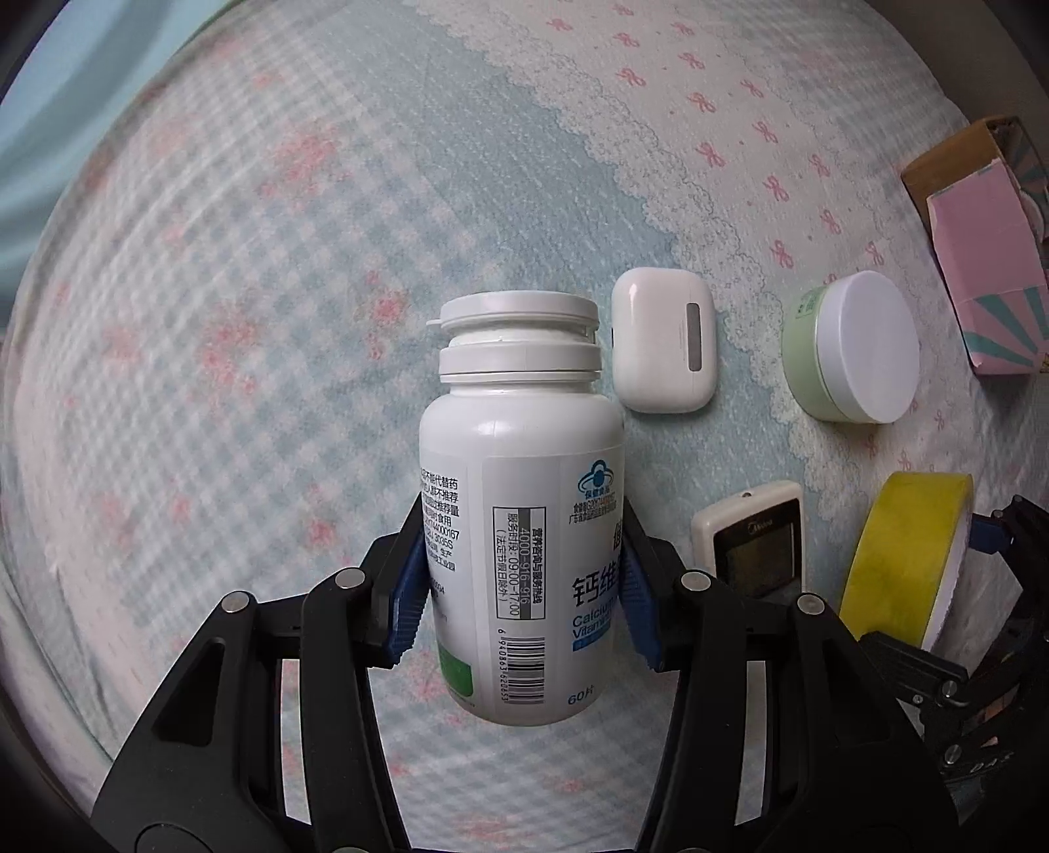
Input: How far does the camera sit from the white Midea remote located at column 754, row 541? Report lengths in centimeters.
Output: approximately 14.7 cm
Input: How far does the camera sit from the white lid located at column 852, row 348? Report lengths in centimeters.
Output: approximately 12.4 cm
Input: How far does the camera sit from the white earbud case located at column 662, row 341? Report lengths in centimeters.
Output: approximately 14.6 cm
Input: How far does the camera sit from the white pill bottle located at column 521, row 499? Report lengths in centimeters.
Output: approximately 7.5 cm
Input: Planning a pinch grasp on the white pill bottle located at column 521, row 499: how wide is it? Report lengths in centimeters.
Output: approximately 4.4 cm
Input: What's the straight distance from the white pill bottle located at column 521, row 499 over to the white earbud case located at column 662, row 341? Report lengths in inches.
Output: approximately 3.9 in
